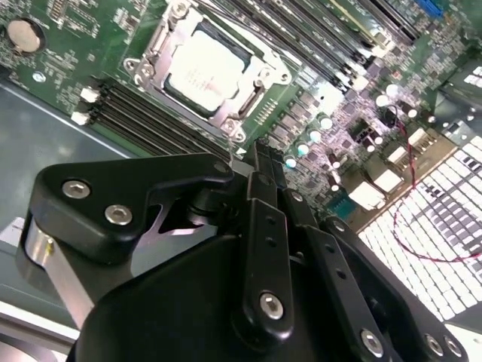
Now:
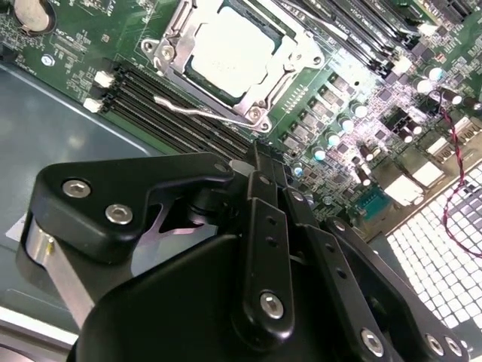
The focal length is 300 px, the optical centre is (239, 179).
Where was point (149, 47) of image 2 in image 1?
[131, 66]
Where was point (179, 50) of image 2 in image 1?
[158, 69]
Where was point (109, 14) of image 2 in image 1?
[94, 36]
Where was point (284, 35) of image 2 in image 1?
[252, 55]
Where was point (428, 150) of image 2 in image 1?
[389, 158]
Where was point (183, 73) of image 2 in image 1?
[162, 89]
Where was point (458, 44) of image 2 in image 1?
[412, 63]
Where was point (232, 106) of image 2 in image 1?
[208, 119]
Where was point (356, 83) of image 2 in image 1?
[322, 97]
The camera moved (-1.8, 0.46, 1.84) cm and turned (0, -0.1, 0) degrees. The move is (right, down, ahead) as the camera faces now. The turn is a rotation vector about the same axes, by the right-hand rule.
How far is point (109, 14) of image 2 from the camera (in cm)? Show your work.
In image 1: (94, 36)
Lens distortion: small
Without the rotation = (94, 36) rotated by (0, 0.1, 0) degrees = (95, 36)
Shift in y = 36 - 14 = 22 px
Pixels from centre = 36 - 179 = -143 px
Depth = (focal length * move down - pixels from centre * move ahead) / shift = (300 * 0.46 - (-143) * 1.84) / 22 = (138 - (-263.12)) / 22 = 401.12 / 22 = 18.2 cm
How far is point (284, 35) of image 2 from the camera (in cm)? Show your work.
In image 1: (252, 55)
Lens distortion: small
Without the rotation = (252, 55) rotated by (0, 0.1, 0) degrees = (253, 55)
Shift in x = 253 - 284 = -31 px
Pixels from centre = 253 - 239 = 14 px
Depth = (focal length * move right - pixels from centre * move ahead) / shift = (300 * (-1.8) - 14 * 1.84) / (-31) = (-540 - 25.76) / (-31) = -565.76 / (-31) = 18.3 cm
